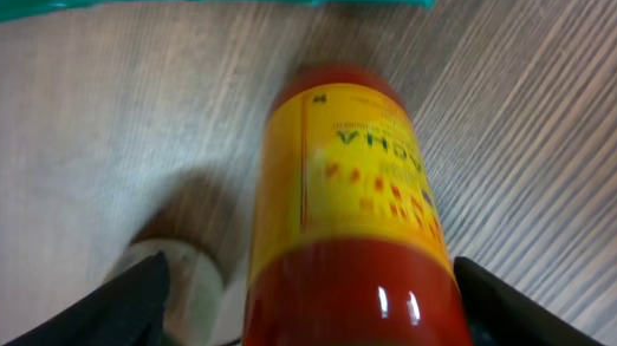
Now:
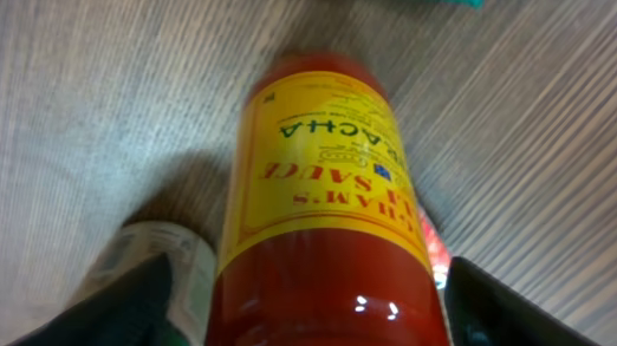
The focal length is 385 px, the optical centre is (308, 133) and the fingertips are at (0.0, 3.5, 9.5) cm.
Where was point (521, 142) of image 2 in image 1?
[504, 134]
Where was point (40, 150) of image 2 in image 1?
[47, 181]
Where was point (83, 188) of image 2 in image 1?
[90, 213]
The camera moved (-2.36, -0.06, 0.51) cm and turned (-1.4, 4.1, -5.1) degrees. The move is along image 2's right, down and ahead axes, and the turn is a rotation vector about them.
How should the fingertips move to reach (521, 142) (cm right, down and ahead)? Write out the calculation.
In image 1: (504, 134)
Lens distortion: small
Corrected for the turn = (504, 134) rotated by (1.4, -4.1, 5.1) degrees = (470, 140)
Parallax in x = 470 - 521 = -51 px
Pixels from centre = 470 - 308 = 162 px
Depth = (focal length · move right - pixels from centre · move ahead) / parallax = (385 · (-2.36) - 162 · 0.51) / (-51) = (-908.6 - 82.62) / (-51) = -991.22 / (-51) = 19.4 cm
Right of the camera = (x - centre x) · depth / focal length = (521 - 308) · 19.4 / 385 = 10.7 cm
Down from the camera = (y - centre y) · depth / focal length = (142 - 133) · 19.4 / 385 = 0.5 cm
Offset = (right, down, depth) - fingertips = (10.7, 0.5, 19.4) - (0.0, 3.5, 9.5) = (10.7, -3.0, 9.9) cm
Between the fingers? no
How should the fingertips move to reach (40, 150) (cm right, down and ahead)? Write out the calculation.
In image 1: (47, 181)
Lens distortion: small
Corrected for the turn = (47, 181) rotated by (1.4, -4.1, 5.1) degrees = (2, 148)
Parallax in x = 2 - 40 = -38 px
Pixels from centre = 2 - 308 = -306 px
Depth = (focal length · move right - pixels from centre · move ahead) / parallax = (385 · (-2.36) - (-306) · 0.51) / (-38) = (-908.6 - (-156.06)) / (-38) = -752.54 / (-38) = 19.8 cm
Right of the camera = (x - centre x) · depth / focal length = (40 - 308) · 19.8 / 385 = -13.8 cm
Down from the camera = (y - centre y) · depth / focal length = (150 - 133) · 19.8 / 385 = 0.9 cm
Offset = (right, down, depth) - fingertips = (-13.8, 0.9, 19.8) - (0.0, 3.5, 9.5) = (-13.8, -2.6, 10.3) cm
Between the fingers? no
